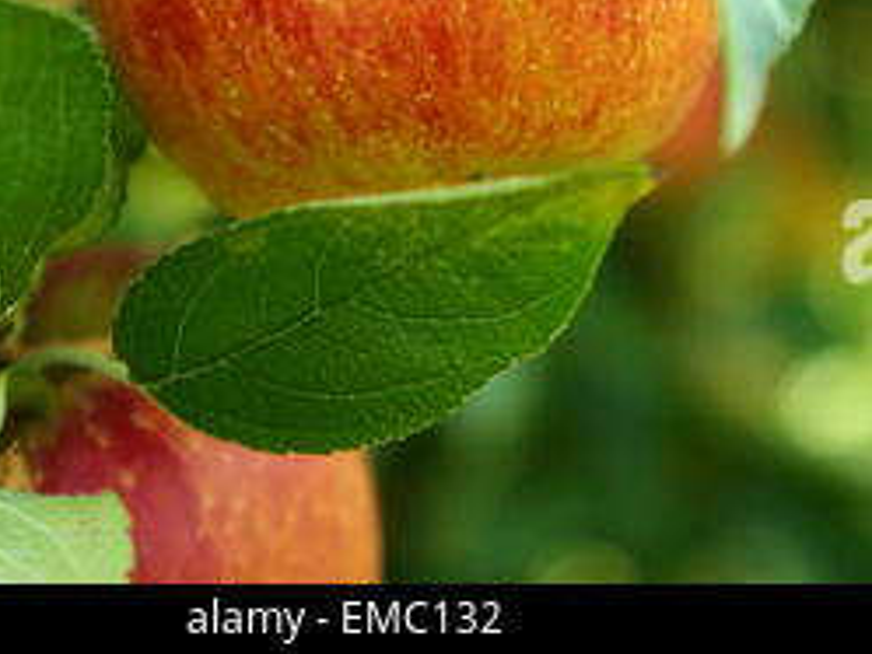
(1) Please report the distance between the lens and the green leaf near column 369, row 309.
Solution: As far as I can tell, the green leaf near column 369, row 309 is 47.0 cm from the camera.
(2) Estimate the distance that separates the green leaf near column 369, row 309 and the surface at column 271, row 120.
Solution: The direct distance between the green leaf near column 369, row 309 and the surface at column 271, row 120 works out to 2.8 cm.
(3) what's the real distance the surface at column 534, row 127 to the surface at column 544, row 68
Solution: Taking depth into account, the surface at column 534, row 127 and the surface at column 544, row 68 are 0.8 cm apart.
